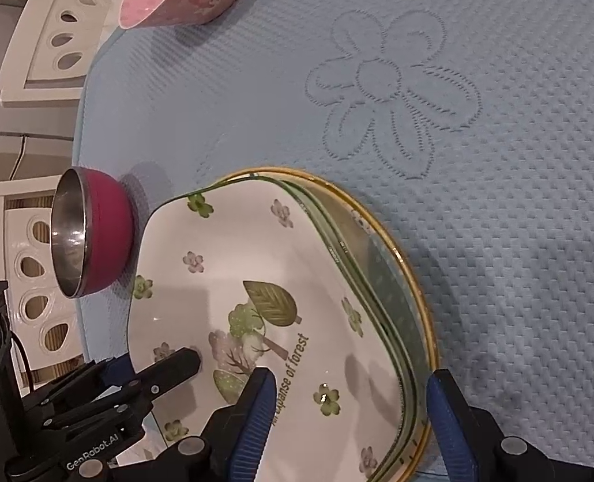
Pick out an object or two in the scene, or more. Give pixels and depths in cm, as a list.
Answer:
- blue mat [574, 166]: 11.8 cm
- white plate [240, 294]: 19.6 cm
- magenta steel bowl [93, 236]: 25.5 cm

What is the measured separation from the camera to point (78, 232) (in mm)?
318

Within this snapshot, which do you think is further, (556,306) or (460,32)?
(460,32)

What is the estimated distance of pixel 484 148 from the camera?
0.469 ft

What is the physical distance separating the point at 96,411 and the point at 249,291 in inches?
4.34

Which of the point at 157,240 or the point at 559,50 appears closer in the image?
the point at 559,50

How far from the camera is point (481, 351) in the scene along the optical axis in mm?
142

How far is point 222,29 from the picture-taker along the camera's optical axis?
24.9 cm

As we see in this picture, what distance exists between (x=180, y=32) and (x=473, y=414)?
36.2cm

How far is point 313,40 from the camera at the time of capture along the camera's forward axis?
19.8cm

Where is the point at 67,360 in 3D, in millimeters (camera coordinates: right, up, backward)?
(-413, -190, -503)

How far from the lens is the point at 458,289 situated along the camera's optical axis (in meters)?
0.150

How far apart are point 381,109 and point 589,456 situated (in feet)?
0.686

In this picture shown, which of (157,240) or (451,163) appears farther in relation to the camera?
(157,240)

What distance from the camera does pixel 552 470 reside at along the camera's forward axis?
4.9 cm

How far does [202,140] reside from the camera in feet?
0.831

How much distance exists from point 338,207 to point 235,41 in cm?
17.9

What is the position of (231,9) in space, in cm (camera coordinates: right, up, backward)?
(-6.0, 19.2, -24.6)
